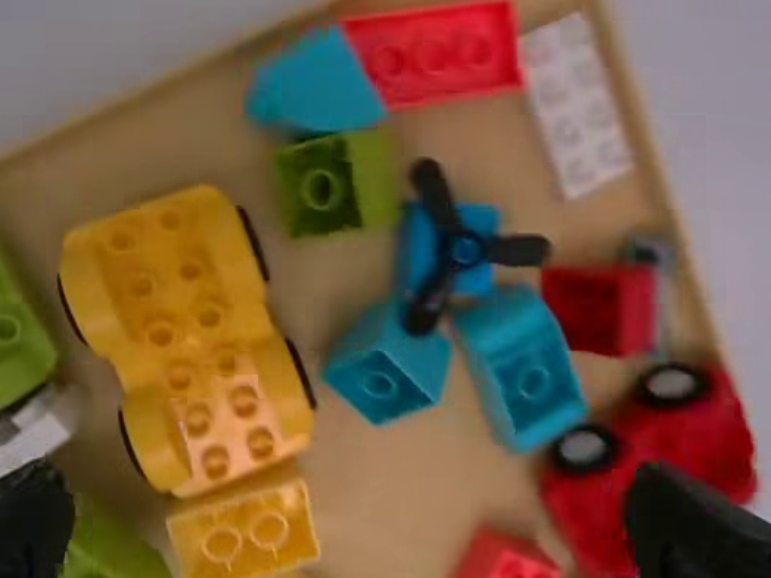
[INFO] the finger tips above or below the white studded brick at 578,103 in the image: below
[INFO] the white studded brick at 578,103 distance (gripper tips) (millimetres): 190
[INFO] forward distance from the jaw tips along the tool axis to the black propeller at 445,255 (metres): 0.12
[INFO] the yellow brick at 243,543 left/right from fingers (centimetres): left 3
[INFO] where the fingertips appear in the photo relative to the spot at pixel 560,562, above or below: above
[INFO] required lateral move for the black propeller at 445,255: right
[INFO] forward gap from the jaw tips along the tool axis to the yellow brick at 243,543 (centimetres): 7
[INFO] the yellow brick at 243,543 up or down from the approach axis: down
